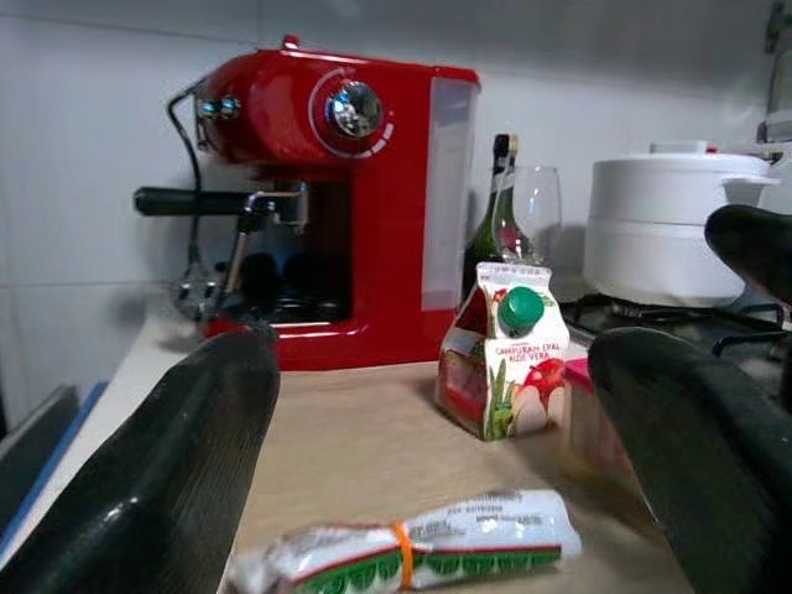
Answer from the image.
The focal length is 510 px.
The red coffee machine near column 366, row 139: which way does the packet have to move to get there, right or left? Answer in JSON. -> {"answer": "left"}
To get the dark bottle over to the packet, would it have to move closer to the camera or farther from the camera? Answer in JSON. -> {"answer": "closer"}
Is the width of the packet over 3.6 cm? Answer in JSON. -> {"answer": true}
The red coffee machine near column 366, row 139 won't move. To reach it, does the dark bottle go up or down in the image? Answer in JSON. -> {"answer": "up"}
Considering only the image's vertical axis, to reach the red coffee machine near column 366, row 139, which way does the packet need to move? Answer in JSON. -> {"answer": "up"}
